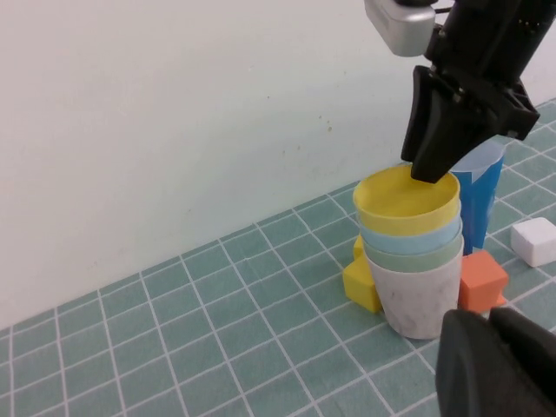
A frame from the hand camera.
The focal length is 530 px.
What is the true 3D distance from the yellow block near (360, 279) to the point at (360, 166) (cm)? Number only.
24.2
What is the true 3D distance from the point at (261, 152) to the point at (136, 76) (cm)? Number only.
16.9
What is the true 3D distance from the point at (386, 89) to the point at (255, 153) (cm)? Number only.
18.2
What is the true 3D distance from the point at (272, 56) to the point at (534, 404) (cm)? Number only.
53.9
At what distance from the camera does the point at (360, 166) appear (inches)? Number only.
27.5
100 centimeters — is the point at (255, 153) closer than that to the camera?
Yes
